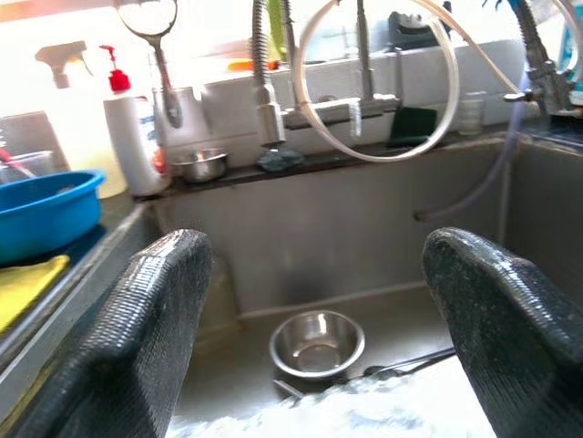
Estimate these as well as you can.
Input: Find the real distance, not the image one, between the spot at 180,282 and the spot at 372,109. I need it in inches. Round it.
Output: about 19 inches
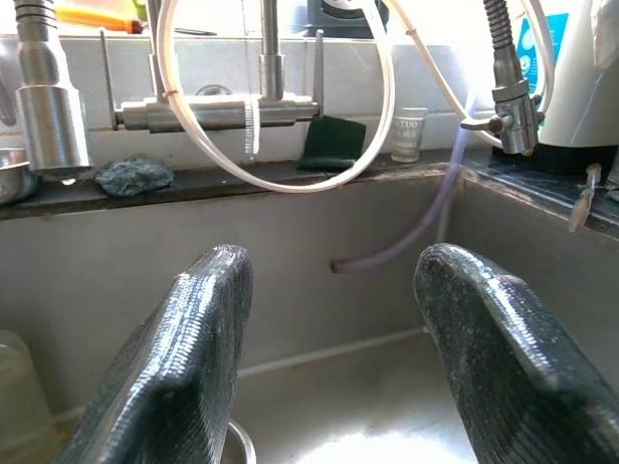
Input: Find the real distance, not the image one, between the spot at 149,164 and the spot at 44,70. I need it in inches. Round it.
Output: about 8 inches
